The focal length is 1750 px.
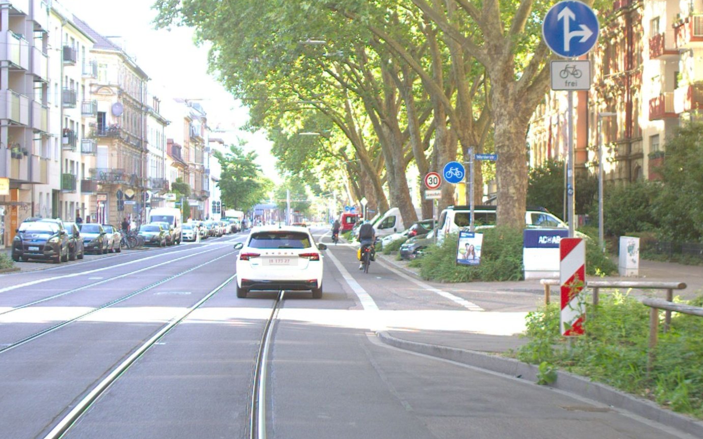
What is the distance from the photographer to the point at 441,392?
53.0 feet

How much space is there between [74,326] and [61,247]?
41.2 metres

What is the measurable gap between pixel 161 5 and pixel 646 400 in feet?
150

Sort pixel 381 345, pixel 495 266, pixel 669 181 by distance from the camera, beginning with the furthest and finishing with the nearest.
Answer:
pixel 669 181 → pixel 495 266 → pixel 381 345

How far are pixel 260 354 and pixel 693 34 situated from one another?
57.2 meters

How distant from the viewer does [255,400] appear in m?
14.9

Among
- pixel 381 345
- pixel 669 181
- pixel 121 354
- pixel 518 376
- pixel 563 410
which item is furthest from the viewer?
pixel 669 181

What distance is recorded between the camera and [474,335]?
78.7ft

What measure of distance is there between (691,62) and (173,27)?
30.3m

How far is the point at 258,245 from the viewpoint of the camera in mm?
33691

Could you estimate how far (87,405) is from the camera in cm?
1439

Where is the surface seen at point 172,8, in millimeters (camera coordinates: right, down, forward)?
(-6088, -7133, 59469)

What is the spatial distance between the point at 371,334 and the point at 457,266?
2278cm

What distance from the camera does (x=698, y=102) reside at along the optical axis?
73.2m

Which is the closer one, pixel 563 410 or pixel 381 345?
pixel 563 410

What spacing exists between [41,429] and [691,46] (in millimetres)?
70772

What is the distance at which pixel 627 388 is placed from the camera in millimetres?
15886

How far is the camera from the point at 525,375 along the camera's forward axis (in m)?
18.3

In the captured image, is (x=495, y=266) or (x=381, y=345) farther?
(x=495, y=266)

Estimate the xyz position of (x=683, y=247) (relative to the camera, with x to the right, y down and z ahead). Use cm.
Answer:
(1187, 99, 6285)

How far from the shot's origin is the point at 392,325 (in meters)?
26.5

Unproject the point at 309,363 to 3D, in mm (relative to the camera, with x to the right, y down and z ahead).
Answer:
(-454, 1546, 18862)
